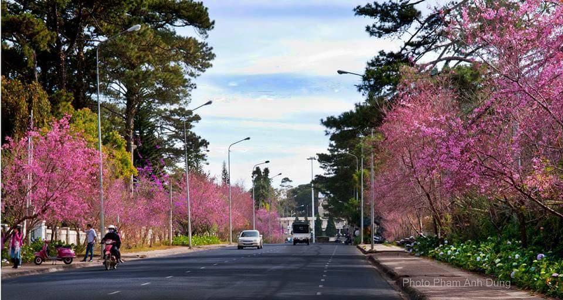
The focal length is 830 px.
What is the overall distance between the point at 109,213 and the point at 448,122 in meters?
36.6

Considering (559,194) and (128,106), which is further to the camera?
(128,106)

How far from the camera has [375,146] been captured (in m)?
48.7

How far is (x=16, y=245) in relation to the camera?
107ft

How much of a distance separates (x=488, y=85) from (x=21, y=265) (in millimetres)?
22003

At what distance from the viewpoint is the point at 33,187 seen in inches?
1471

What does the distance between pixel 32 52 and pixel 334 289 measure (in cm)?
3427

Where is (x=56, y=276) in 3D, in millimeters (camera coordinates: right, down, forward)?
(-7598, 4290, 28031)

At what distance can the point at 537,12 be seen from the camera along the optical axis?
16.9 metres

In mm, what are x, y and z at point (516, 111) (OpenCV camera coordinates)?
(5410, -885, 19109)

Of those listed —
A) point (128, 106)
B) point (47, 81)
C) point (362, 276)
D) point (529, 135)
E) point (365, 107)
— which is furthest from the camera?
point (128, 106)

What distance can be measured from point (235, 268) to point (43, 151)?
43.3 ft

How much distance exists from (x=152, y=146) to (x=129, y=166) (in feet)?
47.5

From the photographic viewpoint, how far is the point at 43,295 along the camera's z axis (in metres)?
19.2

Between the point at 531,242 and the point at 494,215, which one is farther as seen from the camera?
the point at 494,215

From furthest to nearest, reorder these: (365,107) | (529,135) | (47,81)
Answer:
(47,81), (365,107), (529,135)

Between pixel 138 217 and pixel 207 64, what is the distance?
48.7 feet

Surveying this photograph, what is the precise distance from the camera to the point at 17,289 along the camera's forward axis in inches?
838

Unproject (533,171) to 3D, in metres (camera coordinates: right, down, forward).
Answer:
(5.57, 0.48, 18.30)

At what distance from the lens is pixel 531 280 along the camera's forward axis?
58.9 ft

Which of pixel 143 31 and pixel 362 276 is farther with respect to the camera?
pixel 143 31

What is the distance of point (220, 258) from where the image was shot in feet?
147

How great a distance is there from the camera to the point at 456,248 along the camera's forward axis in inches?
1260
